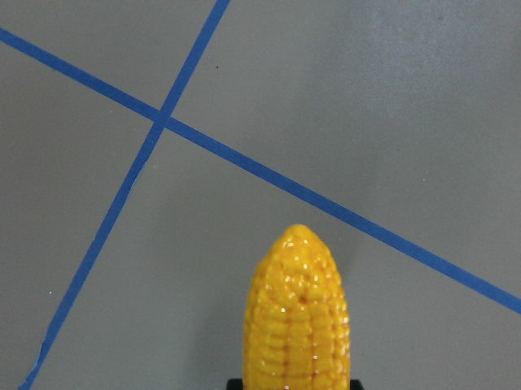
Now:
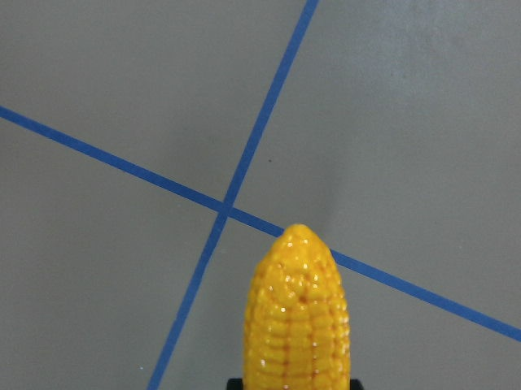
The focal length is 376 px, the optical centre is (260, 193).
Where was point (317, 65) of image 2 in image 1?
out of view
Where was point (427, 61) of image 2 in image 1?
out of view
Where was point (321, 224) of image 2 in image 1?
[268, 145]
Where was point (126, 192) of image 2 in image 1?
[54, 91]
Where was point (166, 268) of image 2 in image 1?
[89, 181]
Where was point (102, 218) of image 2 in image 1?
[24, 119]
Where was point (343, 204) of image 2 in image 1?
[294, 124]
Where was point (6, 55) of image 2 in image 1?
out of view
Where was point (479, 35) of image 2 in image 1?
out of view
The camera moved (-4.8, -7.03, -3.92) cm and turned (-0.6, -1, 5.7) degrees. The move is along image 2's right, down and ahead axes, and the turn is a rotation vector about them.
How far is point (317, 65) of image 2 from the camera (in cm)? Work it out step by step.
In image 1: out of view, so can't triangulate
Estimated depth ≈ 33.1 cm
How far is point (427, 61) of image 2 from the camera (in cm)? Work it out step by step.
In image 1: out of view, so can't triangulate
Estimated depth ≈ 32.3 cm
